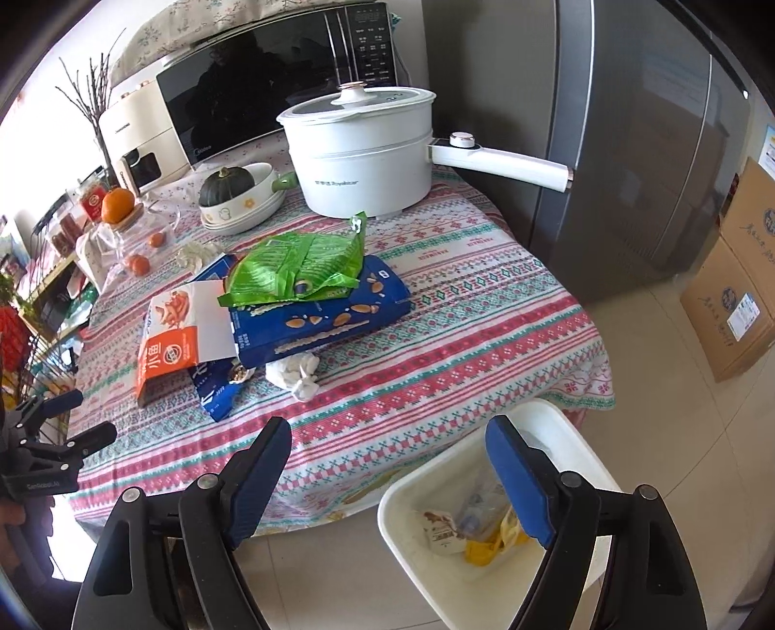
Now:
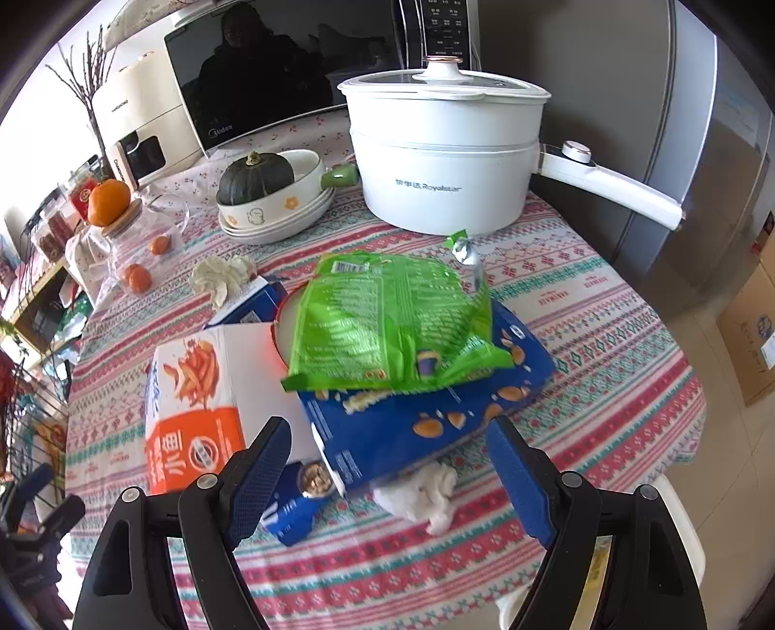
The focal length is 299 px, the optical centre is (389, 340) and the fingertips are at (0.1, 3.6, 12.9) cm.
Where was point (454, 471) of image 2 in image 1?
[316, 357]
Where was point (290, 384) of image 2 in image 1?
[223, 302]
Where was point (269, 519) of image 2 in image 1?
[206, 400]
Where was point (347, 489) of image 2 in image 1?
[240, 354]
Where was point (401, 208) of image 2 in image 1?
[323, 201]
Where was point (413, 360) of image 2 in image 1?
[292, 285]
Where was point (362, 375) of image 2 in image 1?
[263, 295]
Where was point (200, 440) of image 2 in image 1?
[171, 347]
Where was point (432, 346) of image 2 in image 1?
[306, 277]
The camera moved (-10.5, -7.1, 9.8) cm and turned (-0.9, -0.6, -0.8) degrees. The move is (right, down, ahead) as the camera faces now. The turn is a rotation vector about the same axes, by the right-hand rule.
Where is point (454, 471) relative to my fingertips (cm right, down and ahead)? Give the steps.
Match in image 1: (316, 357)
Lens distortion: small
Without the rotation = (316, 357) rotated by (0.9, 0.6, 0.8) degrees = (319, 351)
Parallax in x = 319 − 454 = -135 px
Pixels from centre = 319 − 389 = -70 px
Depth = (focal length × move right − pixels from centre × move ahead) ÷ parallax = (299 × (-10.5) − (-70) × 9.8) ÷ (-135) = (-3139.5 − (-686)) ÷ (-135) = -2453.5 ÷ (-135) = 18.2 cm
Right of the camera ≈ 4.3 cm
Down from the camera ≈ 8.6 cm
From the fingertips = (right, down, depth) − fingertips = (4.3, 8.6, 18.2) − (0.1, 3.6, 12.9) = (4.2, 5.0, 5.3) cm
Would closing now pinch that exact spot? no
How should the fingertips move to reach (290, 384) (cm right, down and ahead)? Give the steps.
Match in image 1: (223, 302)
Lens distortion: too large to triangulate
Estimated depth ≈ 16.5 cm
Right of the camera ≈ -5.7 cm
Down from the camera ≈ 2.5 cm
From the fingertips = (right, down, depth) − fingertips = (-5.7, 2.5, 16.5) − (0.1, 3.6, 12.9) = (-5.8, -1.1, 3.6) cm
Would closing now pinch that exact spot? no
